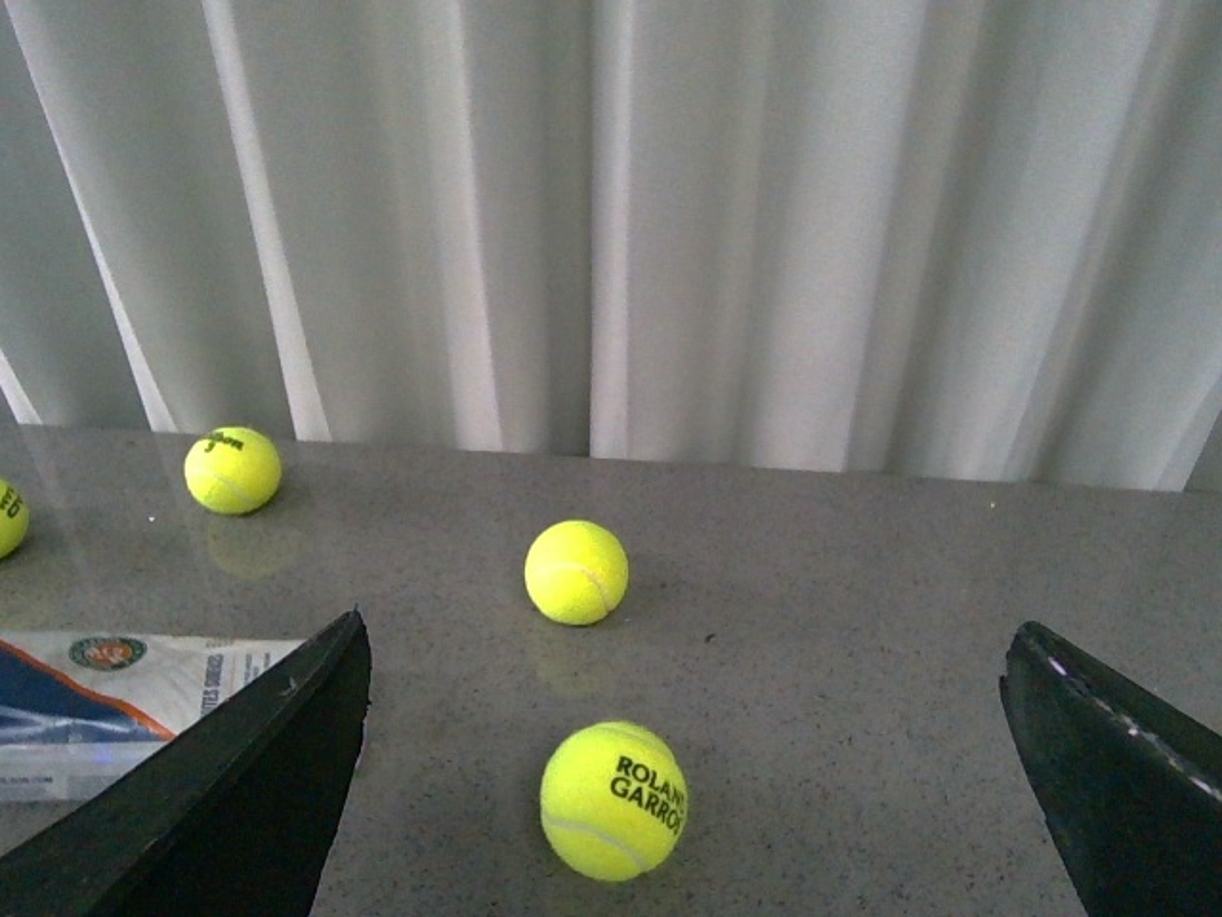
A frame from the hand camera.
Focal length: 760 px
**If a tool must reach the yellow ball near (613, 793) from the side facing the marked ball near (231, 467), is that right or left, from the camera's view?**
left

**If you trim the photo inward from its right edge, which gets cut off first, the yellow ball near (613, 793) or the marked ball near (231, 467)?**
the yellow ball

